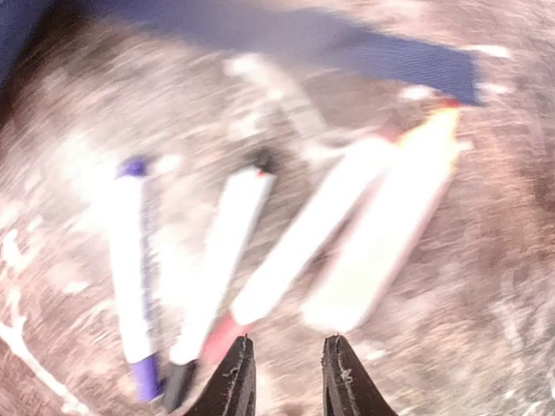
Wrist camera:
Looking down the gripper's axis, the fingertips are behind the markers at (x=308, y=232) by 1.7 in.
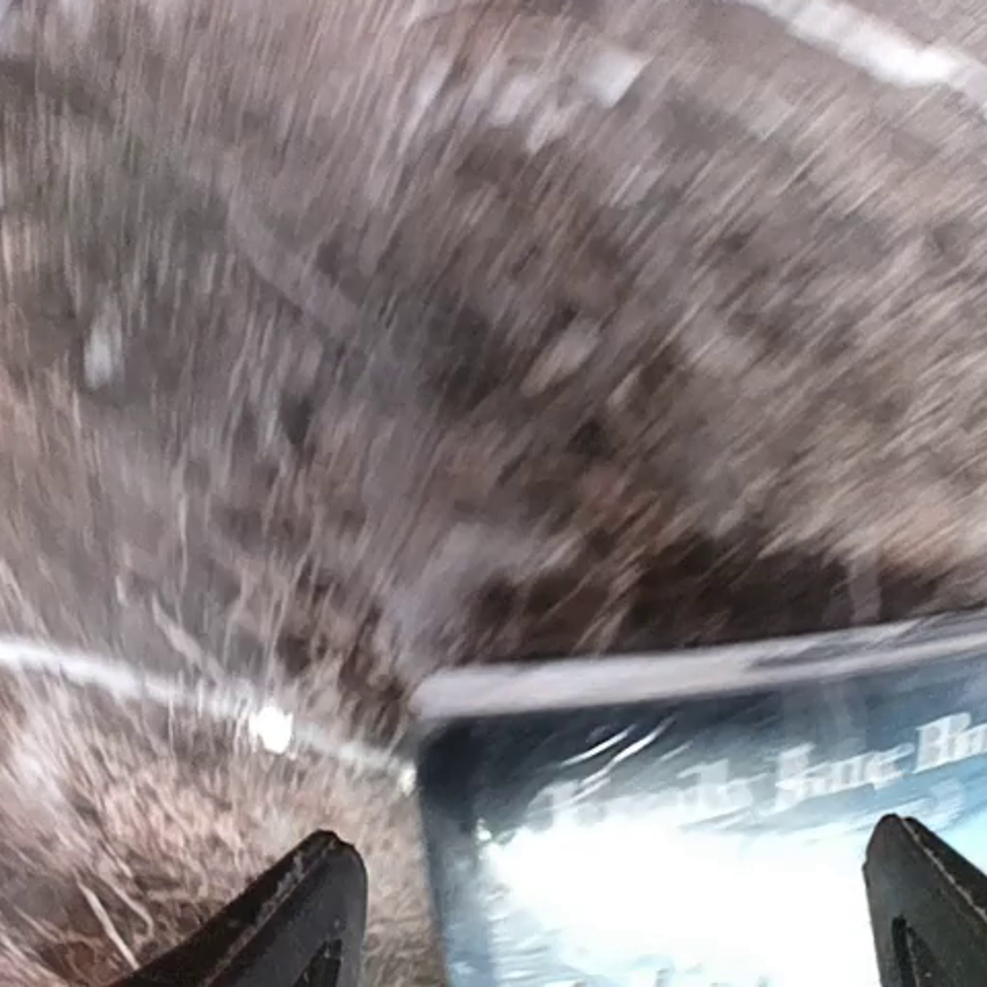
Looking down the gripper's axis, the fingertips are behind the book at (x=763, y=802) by 0.8 in.
